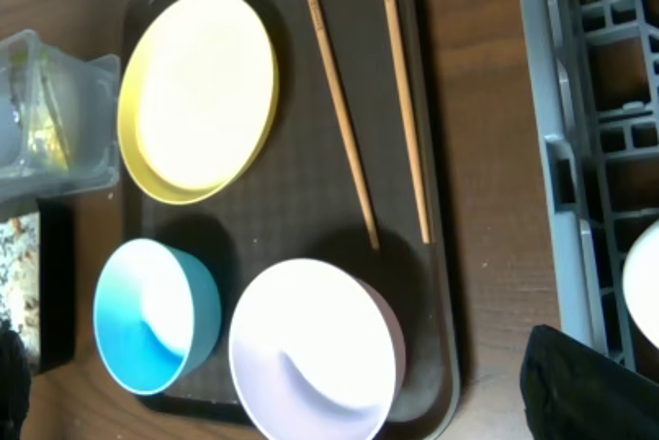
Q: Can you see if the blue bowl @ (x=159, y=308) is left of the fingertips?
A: Yep.
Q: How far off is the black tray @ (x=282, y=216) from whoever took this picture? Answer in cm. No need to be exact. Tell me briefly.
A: About 40 cm.
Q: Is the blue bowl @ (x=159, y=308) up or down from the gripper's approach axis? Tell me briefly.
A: Shift down.
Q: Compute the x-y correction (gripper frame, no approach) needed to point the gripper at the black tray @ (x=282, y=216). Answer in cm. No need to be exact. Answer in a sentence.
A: Move the gripper 1 cm to the right and 12 cm down.
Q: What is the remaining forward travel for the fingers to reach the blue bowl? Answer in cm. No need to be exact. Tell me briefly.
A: 31 cm forward.
